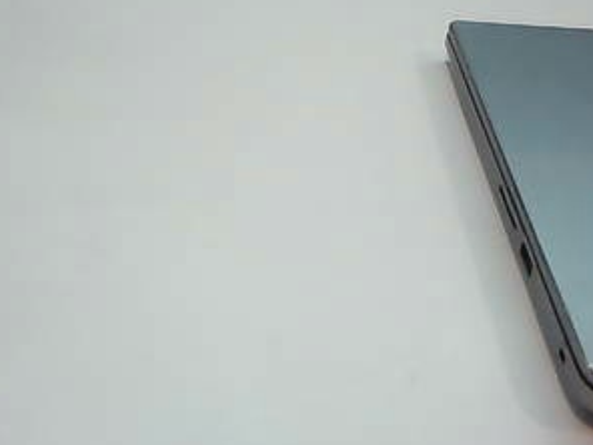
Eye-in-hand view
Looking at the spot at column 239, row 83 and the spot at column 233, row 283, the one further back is the spot at column 239, row 83.
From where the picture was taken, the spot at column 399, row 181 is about 36.0 centimetres away.
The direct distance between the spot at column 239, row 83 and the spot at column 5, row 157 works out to 10.9 centimetres.
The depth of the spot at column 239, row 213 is 33.6 centimetres.
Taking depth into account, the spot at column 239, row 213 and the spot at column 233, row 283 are 3.7 centimetres apart.
